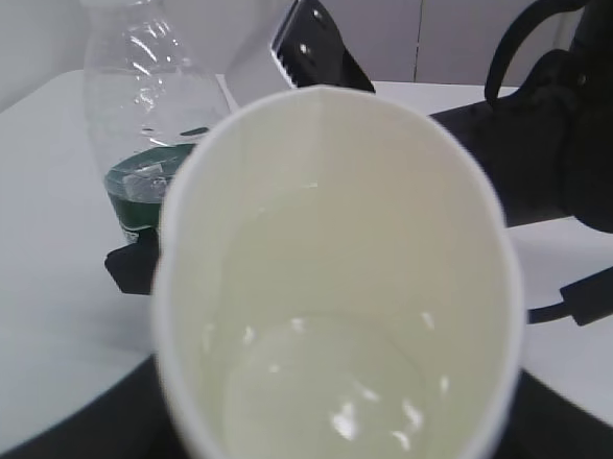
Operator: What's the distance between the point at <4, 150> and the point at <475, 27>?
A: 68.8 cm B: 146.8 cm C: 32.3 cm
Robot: B
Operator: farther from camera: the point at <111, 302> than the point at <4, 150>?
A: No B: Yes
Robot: A
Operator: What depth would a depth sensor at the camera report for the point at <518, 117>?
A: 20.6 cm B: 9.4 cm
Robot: A
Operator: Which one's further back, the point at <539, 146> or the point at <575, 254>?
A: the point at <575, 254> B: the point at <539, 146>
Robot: A
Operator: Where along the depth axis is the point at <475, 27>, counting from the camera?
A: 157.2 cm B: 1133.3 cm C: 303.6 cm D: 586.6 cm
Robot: A
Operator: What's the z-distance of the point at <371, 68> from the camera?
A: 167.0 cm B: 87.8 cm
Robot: A
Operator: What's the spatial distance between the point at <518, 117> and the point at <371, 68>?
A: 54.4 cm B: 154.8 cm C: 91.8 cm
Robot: B
